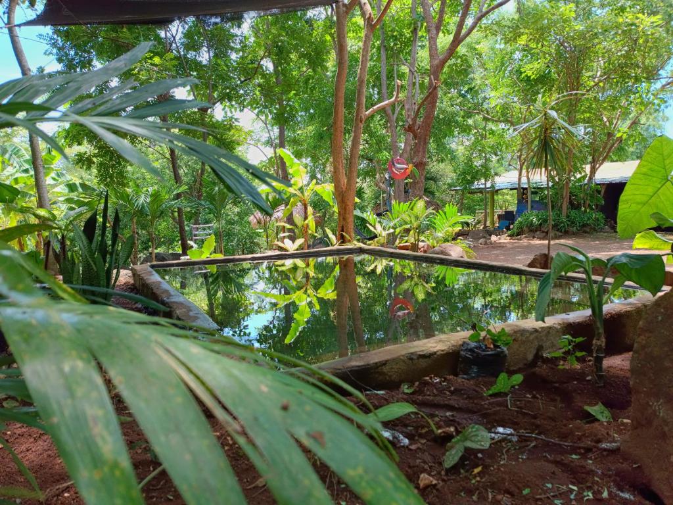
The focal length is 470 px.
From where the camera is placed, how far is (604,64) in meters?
11.0

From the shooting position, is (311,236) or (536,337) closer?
(536,337)

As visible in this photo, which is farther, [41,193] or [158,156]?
[158,156]

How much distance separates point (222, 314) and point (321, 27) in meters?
8.18

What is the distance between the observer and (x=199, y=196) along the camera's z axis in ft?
36.3

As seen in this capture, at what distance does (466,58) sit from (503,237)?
19.8 feet

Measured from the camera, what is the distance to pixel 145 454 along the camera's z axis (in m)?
1.45

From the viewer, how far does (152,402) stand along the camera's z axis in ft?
0.88

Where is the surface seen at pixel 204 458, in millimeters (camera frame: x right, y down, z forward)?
(-72, 112, 255)

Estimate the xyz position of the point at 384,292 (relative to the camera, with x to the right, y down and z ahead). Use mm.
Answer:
(443, 370, 4379)

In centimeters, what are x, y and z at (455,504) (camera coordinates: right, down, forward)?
(30, 63, 118)

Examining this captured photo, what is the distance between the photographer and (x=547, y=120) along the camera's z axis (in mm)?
4336

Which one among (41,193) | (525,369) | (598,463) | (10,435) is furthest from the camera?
(41,193)

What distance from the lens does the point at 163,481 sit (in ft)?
4.26

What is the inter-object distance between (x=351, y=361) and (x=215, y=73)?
784cm

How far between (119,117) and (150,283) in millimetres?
3904

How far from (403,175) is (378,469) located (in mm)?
8294

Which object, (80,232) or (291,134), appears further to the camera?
(291,134)

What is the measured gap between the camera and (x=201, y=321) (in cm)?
266

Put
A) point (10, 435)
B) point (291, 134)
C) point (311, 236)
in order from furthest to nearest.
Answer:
point (291, 134) > point (311, 236) > point (10, 435)

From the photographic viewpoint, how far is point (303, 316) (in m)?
3.54

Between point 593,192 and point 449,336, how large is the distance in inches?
539

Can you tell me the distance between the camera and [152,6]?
16.3ft
